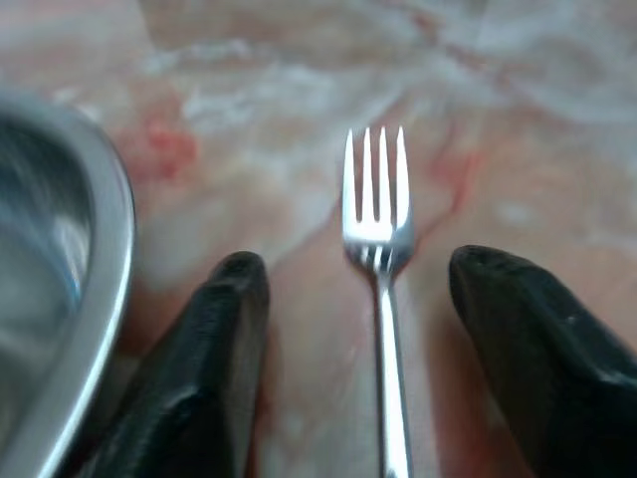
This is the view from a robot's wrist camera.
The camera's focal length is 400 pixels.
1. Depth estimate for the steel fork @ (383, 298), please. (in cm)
About 11.8 centimeters.
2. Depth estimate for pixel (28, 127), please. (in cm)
About 10.6 centimeters.
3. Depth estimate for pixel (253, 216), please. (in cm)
About 14.5 centimeters.
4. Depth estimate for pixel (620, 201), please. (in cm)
About 14.3 centimeters.
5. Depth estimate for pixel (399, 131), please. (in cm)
About 17.8 centimeters.
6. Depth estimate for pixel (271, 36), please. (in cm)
About 25.7 centimeters.
